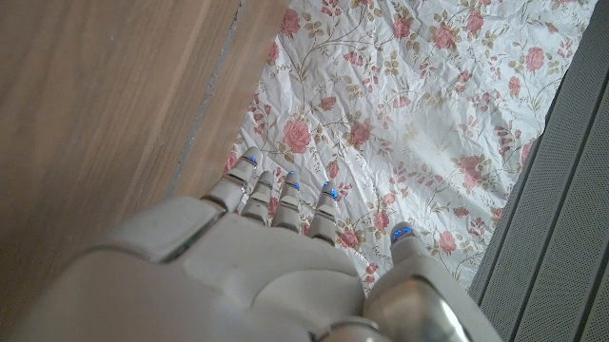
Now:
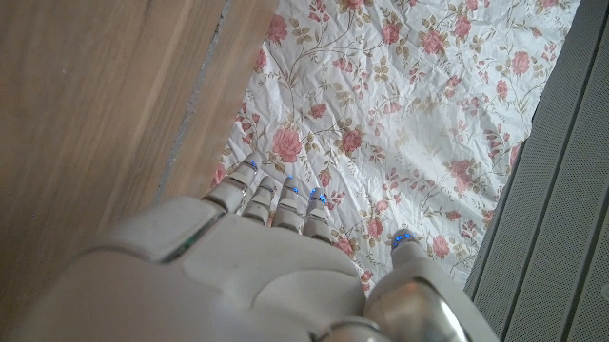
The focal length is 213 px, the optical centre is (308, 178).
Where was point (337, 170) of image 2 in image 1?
[345, 162]
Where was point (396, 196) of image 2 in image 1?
[403, 190]
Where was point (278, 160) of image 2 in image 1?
[287, 150]
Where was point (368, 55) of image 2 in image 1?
[379, 49]
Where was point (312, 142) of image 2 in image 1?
[321, 133]
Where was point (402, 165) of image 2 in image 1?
[409, 159]
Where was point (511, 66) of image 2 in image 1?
[525, 62]
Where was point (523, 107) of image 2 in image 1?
[537, 104]
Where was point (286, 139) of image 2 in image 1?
[296, 130]
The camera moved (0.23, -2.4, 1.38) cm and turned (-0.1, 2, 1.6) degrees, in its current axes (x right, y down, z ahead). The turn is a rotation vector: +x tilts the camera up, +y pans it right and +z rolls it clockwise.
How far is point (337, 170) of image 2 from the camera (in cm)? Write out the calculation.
Match in image 1: (345, 162)
Lens distortion: small
With the camera's turn undone = (345, 162) rotated by (0.1, -2, -1.6) degrees = (337, 161)
Disparity in y = 161 - 170 = -9 px, too small to triangulate
Estimated depth: about 57.9 cm
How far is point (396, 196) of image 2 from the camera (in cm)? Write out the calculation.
Match in image 1: (403, 190)
Lens distortion: small
With the camera's turn undone = (403, 190) rotated by (0.1, -2, -1.6) degrees = (394, 187)
Disparity in y = 187 - 196 = -9 px, too small to triangulate
Estimated depth: about 61.9 cm
